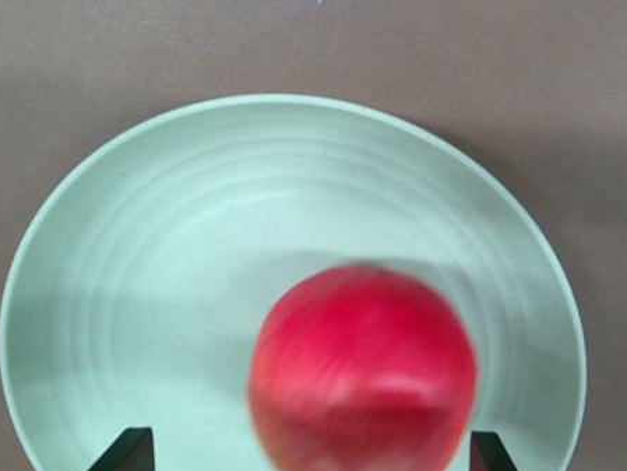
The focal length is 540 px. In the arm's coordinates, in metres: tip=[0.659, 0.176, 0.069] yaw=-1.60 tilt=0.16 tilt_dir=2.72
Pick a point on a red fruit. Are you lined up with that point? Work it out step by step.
Red fruit: at (363, 371)
Spot straight below the gripper: (318, 434)
Offset right in the picture ~ 0.014 m
Offset up in the picture ~ 0.019 m
Picture right, in the arm's axes = (cos(yaw), sin(yaw)) = (cos(-1.60), sin(-1.60)) = (-0.029, -1.000)
Picture up, in the arm's axes = (-sin(yaw), cos(yaw)) = (1.000, -0.029)
Move = offset right * picture right + offset up * picture up = 0.014 * (-0.029, -1.000) + 0.019 * (1.000, -0.029) = (0.019, -0.015) m
New position = tip + move = (0.659, 0.176) + (0.019, -0.015) = (0.678, 0.161) m
Distance to move = sqrt(0.019**2 + (-0.015)**2) = 0.024 m
Lined up (within 0.02 m)? 0.024 >= 0.02, so no
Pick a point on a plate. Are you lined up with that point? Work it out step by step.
Plate: at (151, 266)
Spot straight below the gripper: (318, 434)
Offset right in the picture ~ -0.072 m
Offset up in the picture ~ 0.037 m
Picture right, in the arm's axes = (cos(yaw), sin(yaw)) = (cos(-1.60), sin(-1.60)) = (-0.029, -1.000)
Picture up, in the arm's axes = (-sin(yaw), cos(yaw)) = (1.000, -0.029)
Move = offset right * picture right + offset up * picture up = -0.072 * (-0.029, -1.000) + 0.037 * (1.000, -0.029) = (0.039, 0.071) m
New position = tip + move = (0.659, 0.176) + (0.039, 0.071) = (0.698, 0.247) m
Distance to move = sqrt(0.039**2 + 0.071**2) = 0.081 m
Lined up (within 0.02 m)? 0.081 >= 0.02, so no
